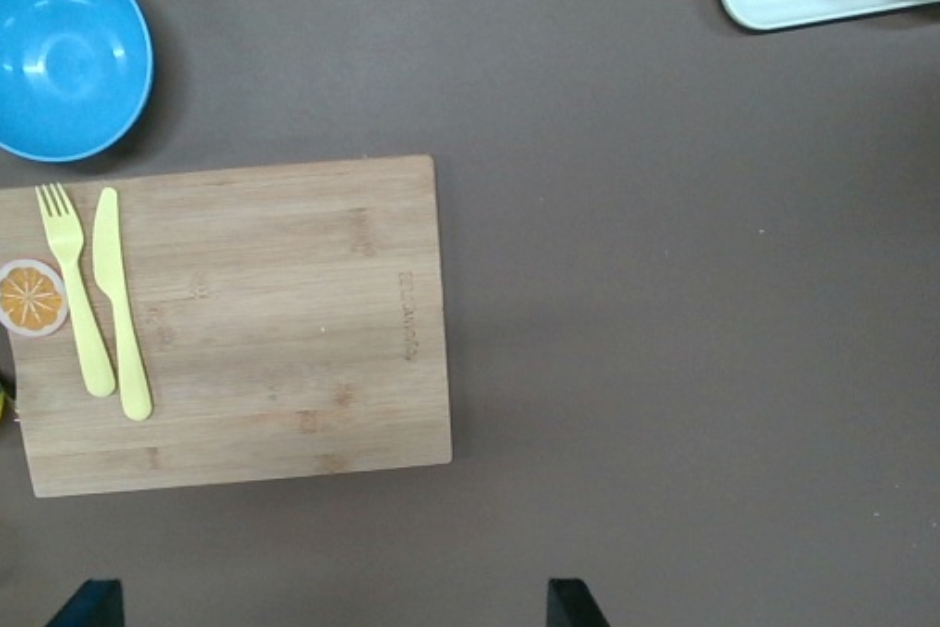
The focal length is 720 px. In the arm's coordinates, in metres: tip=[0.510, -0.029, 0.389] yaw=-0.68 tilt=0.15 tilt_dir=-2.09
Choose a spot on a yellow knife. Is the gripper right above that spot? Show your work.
Yellow knife: pixel (106, 230)
Where the gripper would land: (355, 287)
Offset right in the picture ≈ -0.178 m
Offset up in the picture ≈ 0.047 m
Picture right, in the arm's axes = (cos(yaw), sin(yaw)) = (cos(-0.68), sin(-0.68)) = (0.778, -0.629)
Picture up, in the arm's axes = (-sin(yaw), cos(yaw)) = (0.629, 0.778)
Move = offset right × picture right + offset up × picture up = -0.178 × (0.778, -0.629) + 0.047 × (0.629, 0.778) = (-0.109, 0.149) m
New position = tip + move = (0.510, -0.029) + (-0.109, 0.149) = (0.401, 0.120) m
Distance to move = √((-0.109)² + 0.149²) = 0.185 m
Lined up (within 0.02 m)? 0.185 ≥ 0.02, so no
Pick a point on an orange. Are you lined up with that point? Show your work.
Orange: pixel (28, 297)
Where the gripper would land: (355, 287)
Offset right in the picture ≈ -0.239 m
Offset up in the picture ≈ 0.000 m
Picture right, in the arm's axes = (cos(yaw), sin(yaw)) = (cos(-0.68), sin(-0.68)) = (0.778, -0.629)
Picture up, in the arm's axes = (-sin(yaw), cos(yaw)) = (0.629, 0.778)
Move = offset right × picture right + offset up × picture up = -0.239 × (0.778, -0.629) + 0.000 × (0.629, 0.778) = (-0.186, 0.150) m
New position = tip + move = (0.510, -0.029) + (-0.186, 0.150) = (0.324, 0.121) m
Distance to move = √((-0.186)² + 0.150²) = 0.239 m
Lined up (within 0.02 m)? 0.239 ≥ 0.02, so no
